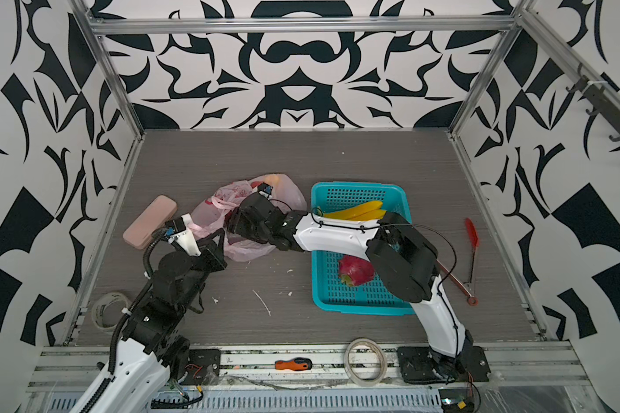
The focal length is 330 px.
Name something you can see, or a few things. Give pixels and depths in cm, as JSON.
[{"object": "red kitchen tongs", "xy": [472, 235], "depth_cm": 94.9}]
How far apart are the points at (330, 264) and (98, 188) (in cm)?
73.8
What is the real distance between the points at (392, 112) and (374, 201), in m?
0.428
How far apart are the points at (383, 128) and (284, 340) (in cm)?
83.6
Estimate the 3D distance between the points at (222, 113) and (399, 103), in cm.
64.8
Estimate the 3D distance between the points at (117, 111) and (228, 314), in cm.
79.0
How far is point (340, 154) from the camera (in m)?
1.193
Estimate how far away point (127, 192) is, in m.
1.095
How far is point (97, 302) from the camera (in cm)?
80.8
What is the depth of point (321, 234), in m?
0.630
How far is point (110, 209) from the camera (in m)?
1.091
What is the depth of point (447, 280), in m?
0.891
